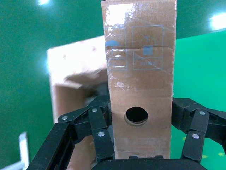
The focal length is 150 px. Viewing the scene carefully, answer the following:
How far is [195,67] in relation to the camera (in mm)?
558

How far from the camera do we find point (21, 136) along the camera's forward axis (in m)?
0.719

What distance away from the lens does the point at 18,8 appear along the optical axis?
71.6 centimetres

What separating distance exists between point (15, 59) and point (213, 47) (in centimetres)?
83.1

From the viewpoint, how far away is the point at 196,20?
0.557 m

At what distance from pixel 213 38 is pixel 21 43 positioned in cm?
79.7

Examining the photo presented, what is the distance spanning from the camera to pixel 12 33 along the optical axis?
28.49 inches

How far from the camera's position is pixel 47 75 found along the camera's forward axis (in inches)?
27.16

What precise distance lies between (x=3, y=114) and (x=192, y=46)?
0.862m

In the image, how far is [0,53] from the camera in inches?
29.01

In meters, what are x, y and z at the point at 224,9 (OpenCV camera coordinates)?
(0.417, -0.283, 0.535)

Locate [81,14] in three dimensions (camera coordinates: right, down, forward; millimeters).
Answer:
(-129, -291, 653)

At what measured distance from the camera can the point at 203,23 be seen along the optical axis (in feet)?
1.810

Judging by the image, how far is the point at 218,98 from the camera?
54.0cm

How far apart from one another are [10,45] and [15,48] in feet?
0.091

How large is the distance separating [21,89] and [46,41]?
0.794 ft

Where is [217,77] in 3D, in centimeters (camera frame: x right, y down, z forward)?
(39.3, -2.9, 54.0)

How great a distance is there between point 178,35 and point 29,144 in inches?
30.88
